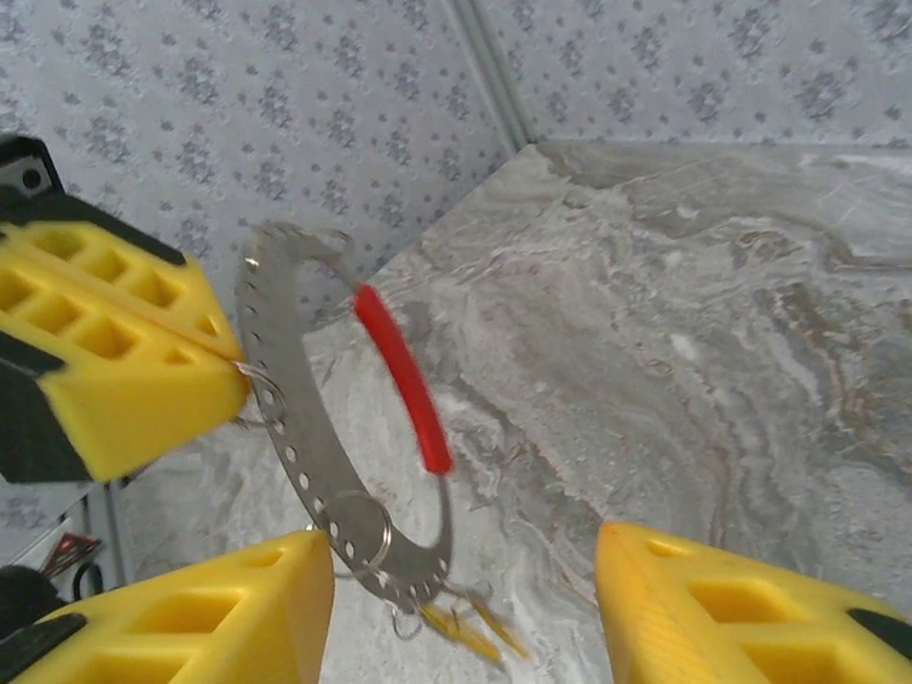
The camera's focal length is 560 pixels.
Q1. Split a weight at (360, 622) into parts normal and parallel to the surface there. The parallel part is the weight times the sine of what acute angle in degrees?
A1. 0

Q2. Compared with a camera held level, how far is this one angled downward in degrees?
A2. 35

